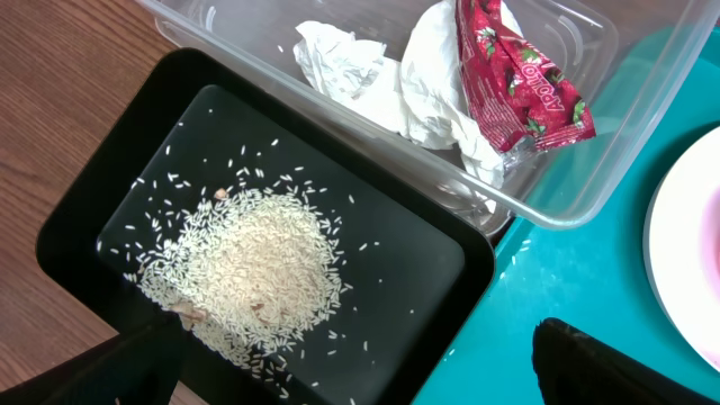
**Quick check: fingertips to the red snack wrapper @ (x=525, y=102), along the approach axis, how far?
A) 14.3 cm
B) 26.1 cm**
A

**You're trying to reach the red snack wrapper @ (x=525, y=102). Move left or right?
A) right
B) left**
A

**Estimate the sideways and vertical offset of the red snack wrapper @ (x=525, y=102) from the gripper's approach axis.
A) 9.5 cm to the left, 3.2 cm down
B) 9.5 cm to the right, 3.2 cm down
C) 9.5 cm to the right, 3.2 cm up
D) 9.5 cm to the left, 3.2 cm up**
C

